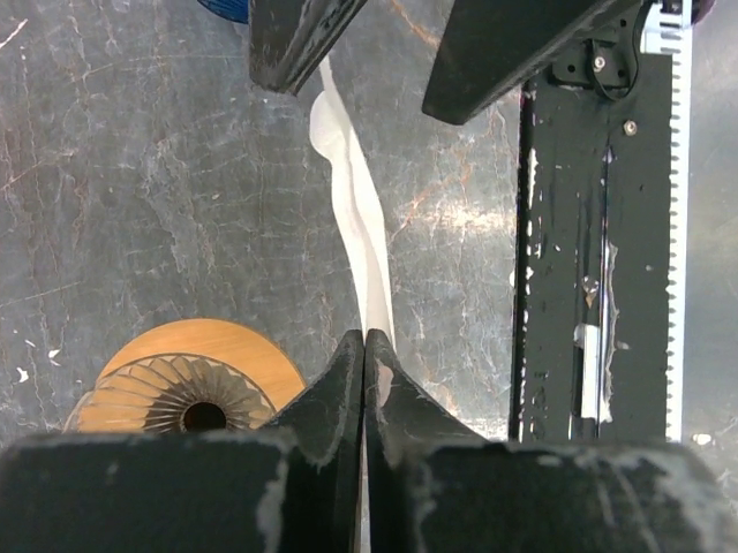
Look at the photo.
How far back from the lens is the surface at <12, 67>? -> 0.357 meters.
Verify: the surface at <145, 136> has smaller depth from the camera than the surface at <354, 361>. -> No.
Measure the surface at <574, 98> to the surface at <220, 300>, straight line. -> 0.309 meters.
